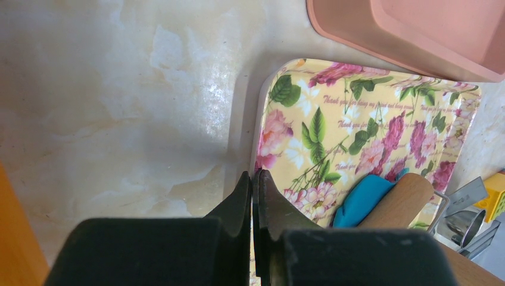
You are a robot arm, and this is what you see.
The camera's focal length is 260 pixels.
Suppose a robot must pull the floral tray @ (357, 121), not push it, so it ends up further off-centre in the image. Which side of the floral tray @ (357, 121) should the gripper hold, right or left?
[A] left
[B] right
=> [B]
After a horizontal flip of this frame, like a selfie preview, where would the floral tray @ (357, 121) appear: left or right?
[A] right
[B] left
=> [B]
